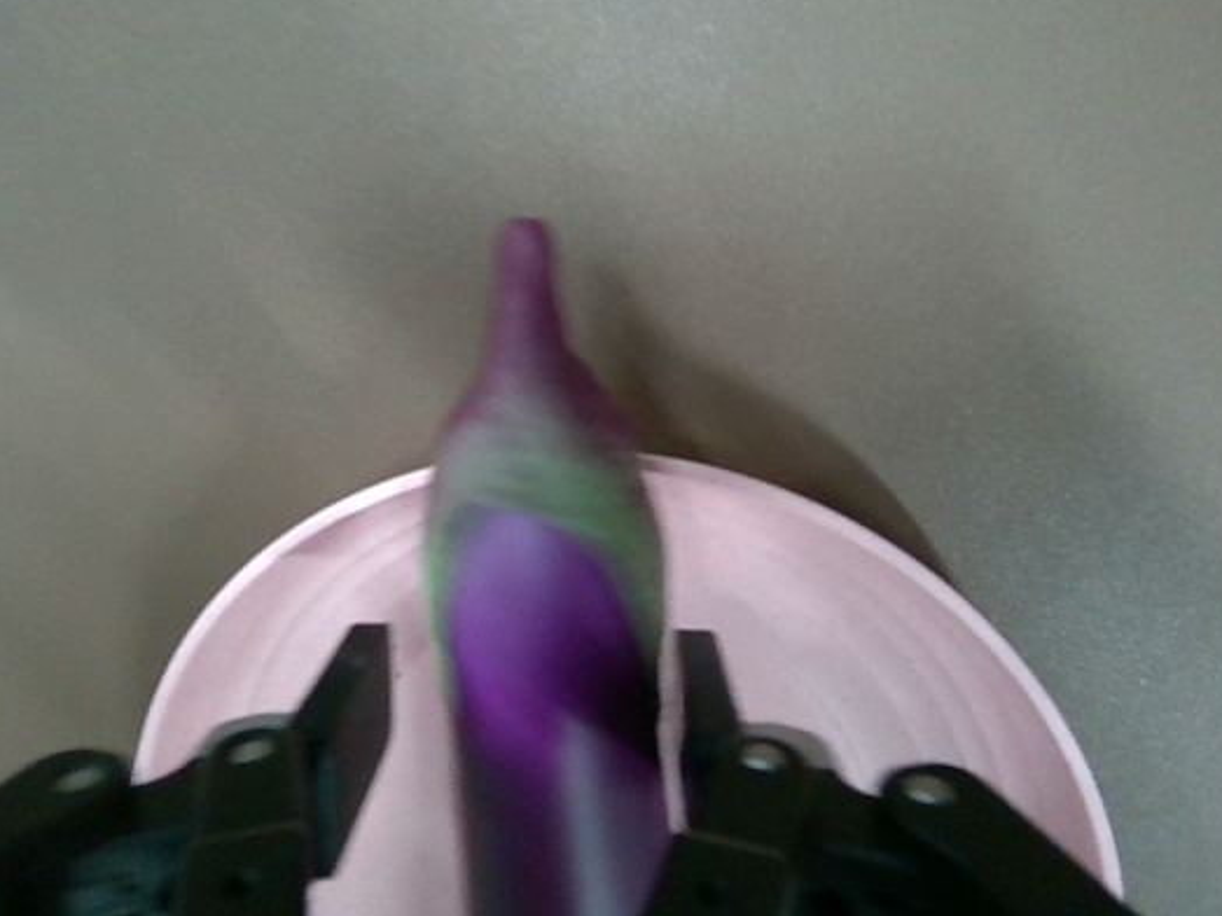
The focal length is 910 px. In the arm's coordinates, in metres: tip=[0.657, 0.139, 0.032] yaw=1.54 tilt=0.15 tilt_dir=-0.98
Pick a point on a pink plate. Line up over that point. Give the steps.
Pink plate: pixel (851, 648)
Where the gripper would land: (530, 709)
Offset right in the picture ≈ 0.062 m
Offset up in the picture ≈ 0.001 m
Picture right, in the arm's axes = (cos(yaw), sin(yaw)) = (cos(1.54), sin(1.54)) = (0.031, 1.000)
Picture up, in the arm's axes = (-sin(yaw), cos(yaw)) = (-1.000, 0.031)
Move = offset right · picture right + offset up · picture up = 0.062 · (0.031, 1.000) + 0.001 · (-1.000, 0.031) = (0.001, 0.062) m
Goal = tip + move = (0.657, 0.139) + (0.001, 0.062) = (0.658, 0.201) m
Length of the move = √(0.001² + 0.062²) = 0.062 m
Lined up before moving (within 0.02 m)? 0.062 ≥ 0.02, so no
